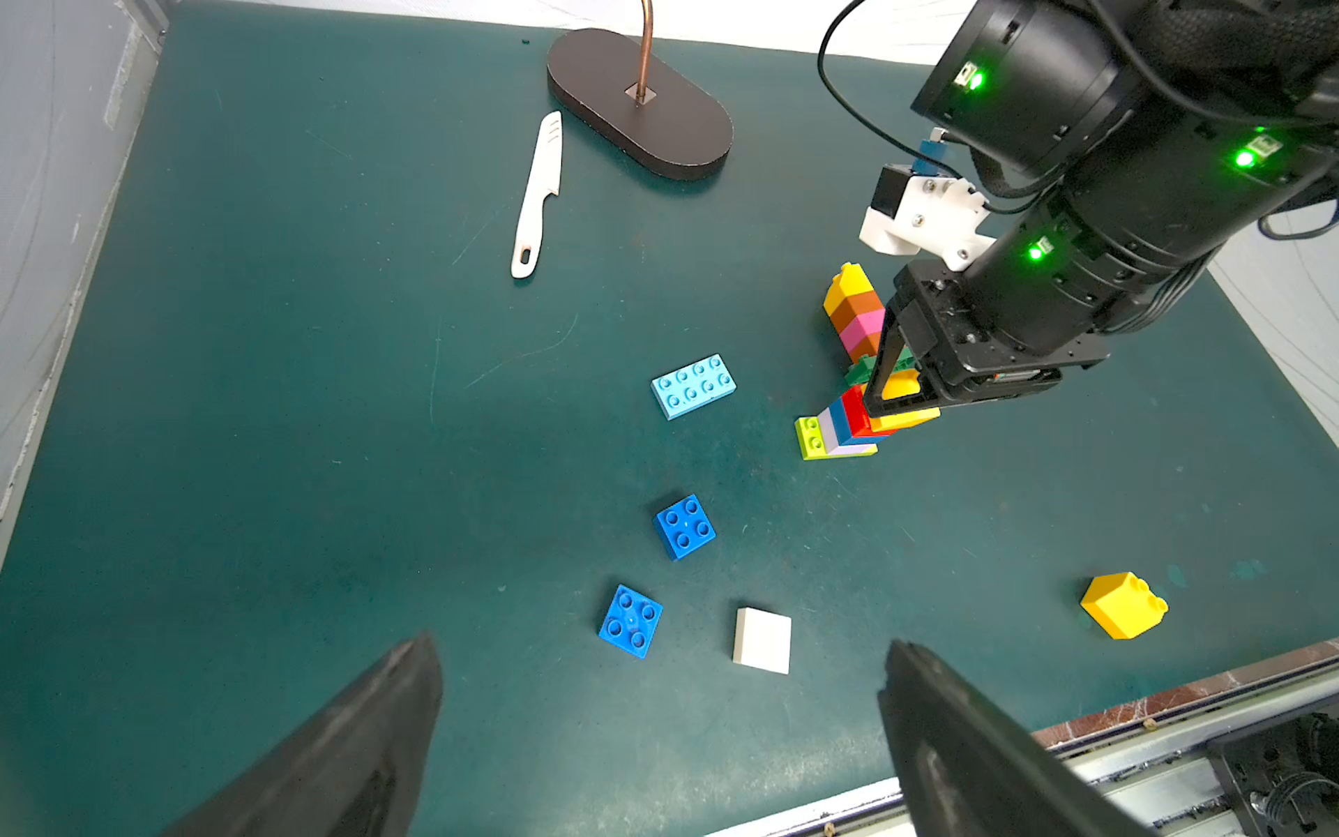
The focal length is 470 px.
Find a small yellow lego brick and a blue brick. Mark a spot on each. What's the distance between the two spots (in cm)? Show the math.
Small yellow lego brick: at (1123, 605), depth ≈ 34.7 cm
Blue brick: at (634, 614), depth ≈ 30.4 cm
Gap across the image ≈ 36.1 cm
Depth gap = 34.7 − 30.4 = 4.3 cm
Total distance = √(gap across the image² + depth gap²) = √(36.1² + 4.3²) = 36.4 cm
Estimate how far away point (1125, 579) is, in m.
0.349
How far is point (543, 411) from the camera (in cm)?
35.7
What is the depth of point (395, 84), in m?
0.460
